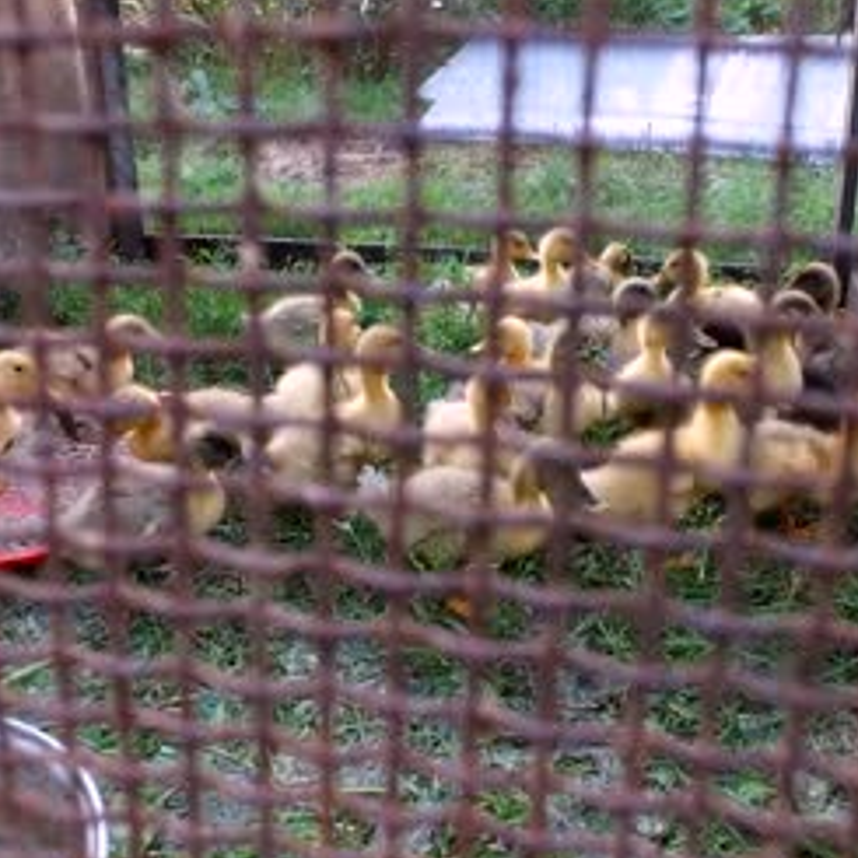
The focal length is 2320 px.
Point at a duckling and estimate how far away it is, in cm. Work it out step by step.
Location: (464, 499)
Opposite edges: (369, 516), (590, 495)
Apparent span = √((590 - 369)² + (516 - 495)²) = 222 px
Actual span ≈ 16.0 cm
Depth = focal length × actual span / apparent span = 2320 × 16.0 / 222 = 167.2 cm
